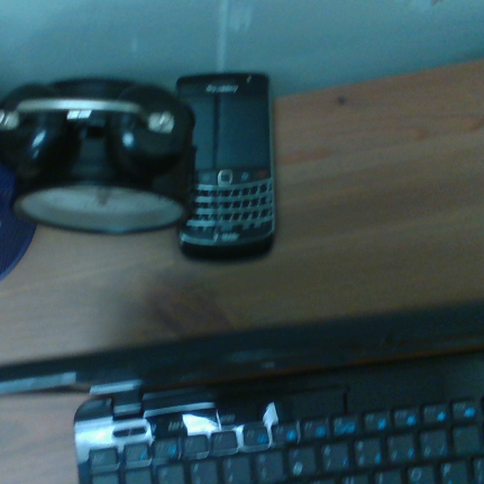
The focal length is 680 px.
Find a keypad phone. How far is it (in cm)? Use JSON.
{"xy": [227, 158], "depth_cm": 39.9}
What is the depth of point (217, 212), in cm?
39.5
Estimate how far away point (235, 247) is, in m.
0.394
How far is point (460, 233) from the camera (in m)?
0.404
